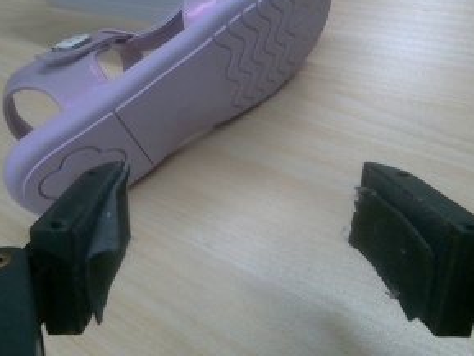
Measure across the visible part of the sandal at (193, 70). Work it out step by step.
Actual span ≈ 16.3 cm
Edge pixels: (13, 147), (326, 15)
Apparent span = √((326 - 13)² + (147 - 15)²) = 340 px
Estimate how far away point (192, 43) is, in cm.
14.3
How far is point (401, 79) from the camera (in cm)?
19.4
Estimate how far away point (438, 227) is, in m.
0.07
